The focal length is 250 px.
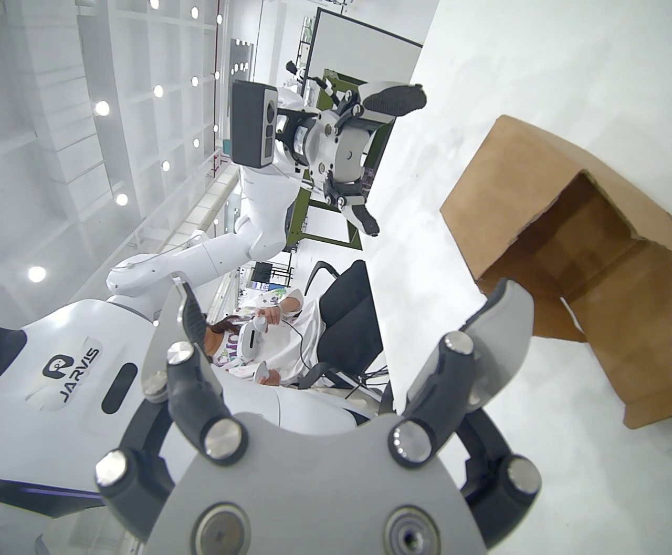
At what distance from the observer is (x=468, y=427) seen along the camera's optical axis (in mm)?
78

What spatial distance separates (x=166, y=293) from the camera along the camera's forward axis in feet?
1.70

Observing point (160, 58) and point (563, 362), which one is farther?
point (160, 58)

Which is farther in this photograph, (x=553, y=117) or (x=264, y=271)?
(x=264, y=271)

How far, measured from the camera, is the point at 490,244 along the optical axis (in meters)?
0.15

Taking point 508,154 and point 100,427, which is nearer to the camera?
point 508,154

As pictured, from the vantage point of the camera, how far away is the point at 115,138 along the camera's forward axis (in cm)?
397.4

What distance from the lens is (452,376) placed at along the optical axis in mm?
68

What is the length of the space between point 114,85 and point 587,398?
5.73 meters

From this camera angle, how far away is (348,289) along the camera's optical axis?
35.67 inches

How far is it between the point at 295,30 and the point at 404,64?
496.3 centimetres

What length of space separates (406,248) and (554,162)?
32.0 centimetres

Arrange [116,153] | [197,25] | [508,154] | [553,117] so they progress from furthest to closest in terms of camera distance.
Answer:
1. [197,25]
2. [116,153]
3. [553,117]
4. [508,154]

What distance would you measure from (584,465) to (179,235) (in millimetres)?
6519

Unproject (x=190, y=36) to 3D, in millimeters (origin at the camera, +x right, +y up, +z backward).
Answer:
(-2837, 4481, -4723)

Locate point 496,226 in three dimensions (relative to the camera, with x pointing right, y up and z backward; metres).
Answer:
(0.102, 0.021, -0.152)

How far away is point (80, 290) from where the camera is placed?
12.274ft

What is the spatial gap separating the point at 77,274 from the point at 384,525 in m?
5.59

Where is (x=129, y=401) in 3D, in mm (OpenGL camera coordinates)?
(-279, -195, -322)

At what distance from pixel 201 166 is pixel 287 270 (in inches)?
134.87

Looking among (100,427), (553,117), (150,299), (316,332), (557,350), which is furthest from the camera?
(316,332)

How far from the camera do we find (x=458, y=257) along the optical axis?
300mm

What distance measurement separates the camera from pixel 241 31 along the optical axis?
16.582ft
